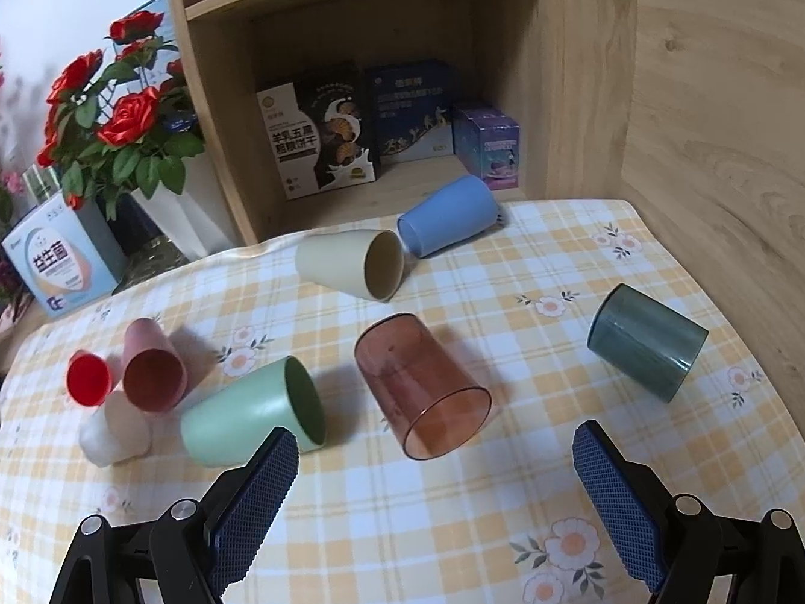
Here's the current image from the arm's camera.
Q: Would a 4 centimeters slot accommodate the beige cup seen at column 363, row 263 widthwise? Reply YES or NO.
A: NO
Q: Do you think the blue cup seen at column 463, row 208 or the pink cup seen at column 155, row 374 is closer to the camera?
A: the pink cup
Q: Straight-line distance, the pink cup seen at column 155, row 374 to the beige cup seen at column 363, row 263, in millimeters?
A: 249 millimeters
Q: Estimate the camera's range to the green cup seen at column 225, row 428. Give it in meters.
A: 0.227 meters
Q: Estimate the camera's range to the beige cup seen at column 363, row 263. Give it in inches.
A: 13.0 inches
